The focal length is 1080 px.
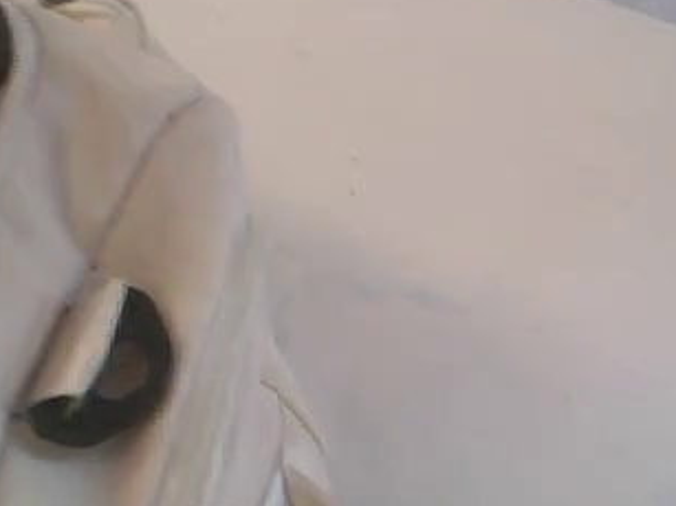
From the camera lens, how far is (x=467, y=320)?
50.1 cm

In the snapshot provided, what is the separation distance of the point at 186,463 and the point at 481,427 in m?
0.230

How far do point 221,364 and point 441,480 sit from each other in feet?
0.640

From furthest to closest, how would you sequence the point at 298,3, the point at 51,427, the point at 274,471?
the point at 298,3
the point at 274,471
the point at 51,427

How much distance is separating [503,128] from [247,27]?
0.149m

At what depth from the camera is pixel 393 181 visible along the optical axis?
1.793 feet

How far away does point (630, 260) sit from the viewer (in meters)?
0.536

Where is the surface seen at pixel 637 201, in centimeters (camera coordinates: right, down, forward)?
(14.9, -2.5, 56.0)

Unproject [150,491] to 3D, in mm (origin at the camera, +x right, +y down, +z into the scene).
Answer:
(-45, 57, 255)

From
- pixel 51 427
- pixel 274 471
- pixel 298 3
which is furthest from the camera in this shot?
pixel 298 3

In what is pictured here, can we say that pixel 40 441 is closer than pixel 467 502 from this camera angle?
Yes

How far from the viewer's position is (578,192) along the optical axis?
558 mm

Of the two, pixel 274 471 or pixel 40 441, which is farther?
pixel 274 471

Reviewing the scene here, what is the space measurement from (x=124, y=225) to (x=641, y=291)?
0.305 m

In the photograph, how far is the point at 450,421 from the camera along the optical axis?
467 millimetres

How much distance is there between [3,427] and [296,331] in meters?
0.238

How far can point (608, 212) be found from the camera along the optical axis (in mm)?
553

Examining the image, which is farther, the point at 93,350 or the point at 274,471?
the point at 274,471

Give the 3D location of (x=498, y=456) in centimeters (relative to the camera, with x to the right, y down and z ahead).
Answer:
(6.7, 8.6, 46.0)

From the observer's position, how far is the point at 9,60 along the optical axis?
325 mm

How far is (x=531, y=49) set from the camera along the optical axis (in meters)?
0.619

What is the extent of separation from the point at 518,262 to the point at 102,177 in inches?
10.71

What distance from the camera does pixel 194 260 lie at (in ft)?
0.963
